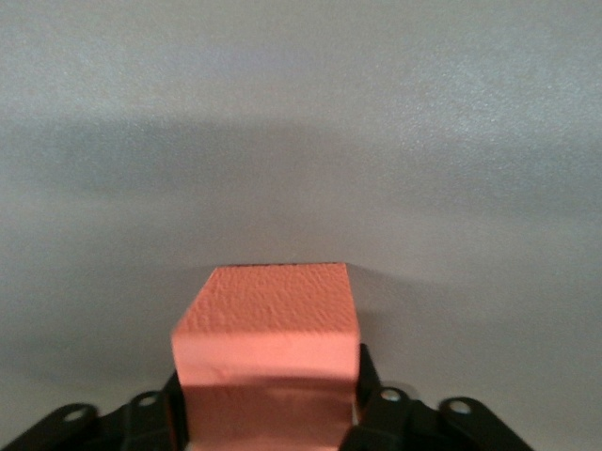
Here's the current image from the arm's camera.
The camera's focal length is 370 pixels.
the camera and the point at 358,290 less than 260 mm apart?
yes

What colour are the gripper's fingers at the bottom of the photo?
Black

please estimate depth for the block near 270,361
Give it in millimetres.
approximately 120 mm

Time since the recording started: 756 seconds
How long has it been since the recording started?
It has been 756 seconds since the recording started.

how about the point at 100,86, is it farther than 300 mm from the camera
no

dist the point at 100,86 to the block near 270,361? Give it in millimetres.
approximately 135 mm

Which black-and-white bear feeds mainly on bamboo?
The giant panda feeds mainly on bamboo.

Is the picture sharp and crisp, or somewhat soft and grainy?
Somewhat soft and grainy

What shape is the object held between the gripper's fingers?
It is a box-shaped block with flat faces and straight edges.

